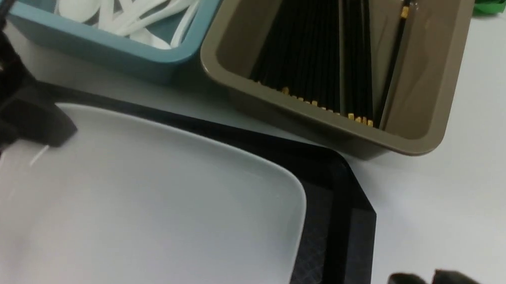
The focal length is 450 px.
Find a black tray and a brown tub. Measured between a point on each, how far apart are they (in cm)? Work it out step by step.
Black tray: at (332, 260), depth ≈ 43.7 cm
Brown tub: at (431, 135), depth ≈ 40.5 cm
Offset across the image ≈ 14.3 cm
Depth offset = 43.7 − 40.5 = 3.2 cm
Straight-line distance = √(offset across the image² + depth offset²) = √(14.3² + 3.2²) = 14.7 cm
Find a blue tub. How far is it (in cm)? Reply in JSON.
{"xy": [106, 50], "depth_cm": 41.9}
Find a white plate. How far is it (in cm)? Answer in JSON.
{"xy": [131, 240], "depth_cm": 40.3}
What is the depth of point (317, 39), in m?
0.525
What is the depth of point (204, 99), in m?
0.496
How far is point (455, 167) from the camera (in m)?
0.506
